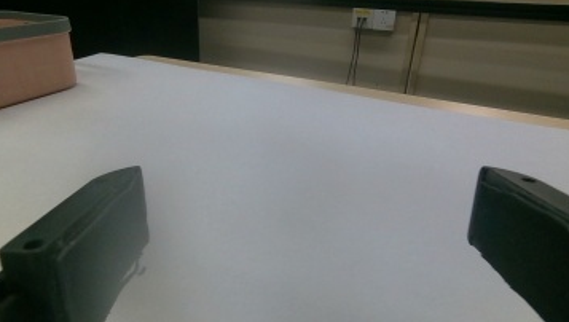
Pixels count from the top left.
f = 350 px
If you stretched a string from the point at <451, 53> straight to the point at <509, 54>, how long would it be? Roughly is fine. Somewhere around 0.2 metres.
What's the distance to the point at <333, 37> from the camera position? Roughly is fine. It's 1.5 metres away.
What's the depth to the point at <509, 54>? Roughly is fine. The point at <509, 54> sits about 1.3 metres away.
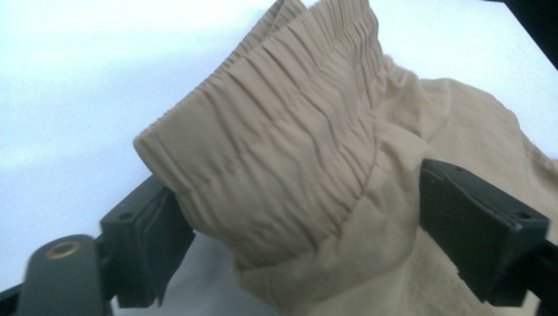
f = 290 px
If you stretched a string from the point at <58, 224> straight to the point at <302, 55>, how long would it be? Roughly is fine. Somewhere around 0.1 metres.
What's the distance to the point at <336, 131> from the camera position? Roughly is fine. It's 0.1 metres away.
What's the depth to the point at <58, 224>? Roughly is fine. The point at <58, 224> sits about 0.1 metres away.
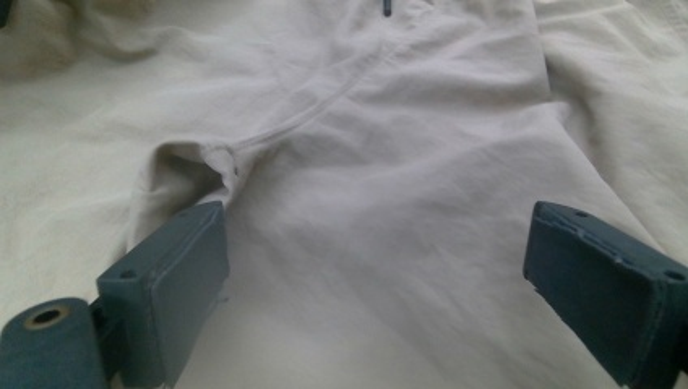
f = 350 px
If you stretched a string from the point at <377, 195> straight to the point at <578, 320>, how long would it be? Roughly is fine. Somewhere around 0.1 metres.
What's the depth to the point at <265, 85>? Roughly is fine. The point at <265, 85> sits about 0.2 metres away.
